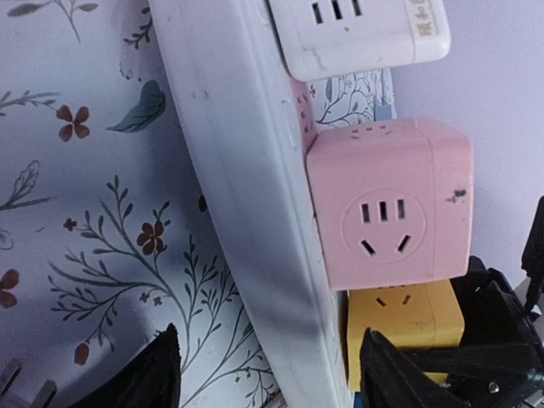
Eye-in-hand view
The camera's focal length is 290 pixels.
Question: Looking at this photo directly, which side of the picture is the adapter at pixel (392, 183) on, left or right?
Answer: right

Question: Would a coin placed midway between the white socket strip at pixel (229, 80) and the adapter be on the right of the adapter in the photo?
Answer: no

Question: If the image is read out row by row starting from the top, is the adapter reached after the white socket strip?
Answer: yes

